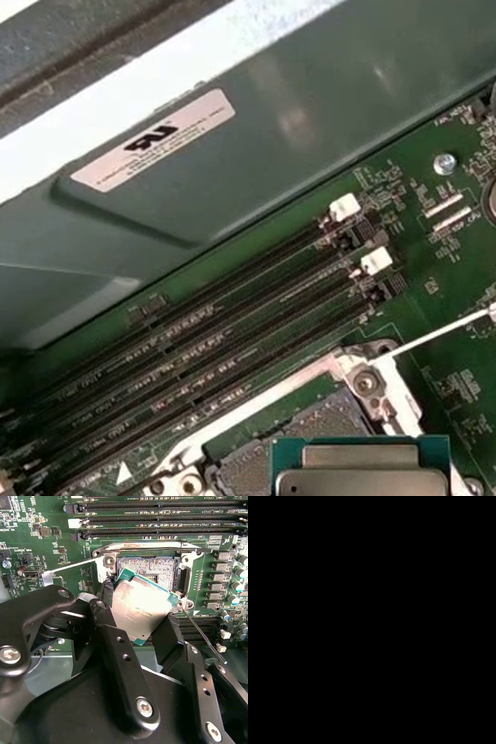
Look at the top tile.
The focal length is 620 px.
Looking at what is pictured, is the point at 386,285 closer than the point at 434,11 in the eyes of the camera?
No

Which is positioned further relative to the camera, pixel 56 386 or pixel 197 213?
pixel 56 386

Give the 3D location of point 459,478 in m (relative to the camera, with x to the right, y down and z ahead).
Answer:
(0.070, 0.077, 0.195)

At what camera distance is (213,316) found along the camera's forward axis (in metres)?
0.220

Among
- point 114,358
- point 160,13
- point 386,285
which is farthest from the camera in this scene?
point 114,358

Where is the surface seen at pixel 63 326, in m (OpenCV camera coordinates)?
(-0.064, 0.028, 0.223)

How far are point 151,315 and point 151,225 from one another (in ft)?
0.225

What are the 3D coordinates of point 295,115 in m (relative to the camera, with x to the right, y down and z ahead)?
(0.011, -0.030, 0.142)

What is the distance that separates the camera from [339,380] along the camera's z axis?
0.211 metres

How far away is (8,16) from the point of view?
0.075m

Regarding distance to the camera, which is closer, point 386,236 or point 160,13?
point 160,13

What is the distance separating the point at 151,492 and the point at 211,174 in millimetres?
127

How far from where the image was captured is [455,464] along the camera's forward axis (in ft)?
0.671

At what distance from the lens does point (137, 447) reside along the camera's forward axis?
0.222 metres

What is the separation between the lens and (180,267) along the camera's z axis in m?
0.227

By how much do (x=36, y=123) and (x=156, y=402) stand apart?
0.162m

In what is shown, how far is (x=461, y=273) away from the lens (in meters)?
0.209

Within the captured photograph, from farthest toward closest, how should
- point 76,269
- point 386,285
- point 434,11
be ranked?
point 386,285 > point 76,269 > point 434,11

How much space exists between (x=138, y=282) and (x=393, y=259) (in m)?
0.089

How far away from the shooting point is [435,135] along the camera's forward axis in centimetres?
21.5

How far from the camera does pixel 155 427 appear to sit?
0.726 ft

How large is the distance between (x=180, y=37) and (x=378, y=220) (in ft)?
0.500
